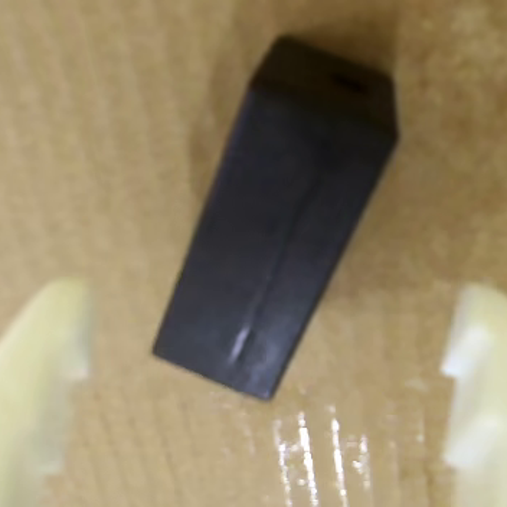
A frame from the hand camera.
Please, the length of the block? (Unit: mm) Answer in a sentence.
In real life, the block is about 37 mm long.

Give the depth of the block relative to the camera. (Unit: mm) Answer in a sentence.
Looking through the camera, the block is about 122 mm away.

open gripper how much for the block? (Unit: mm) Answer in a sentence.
The width across the block works out to 15 mm.

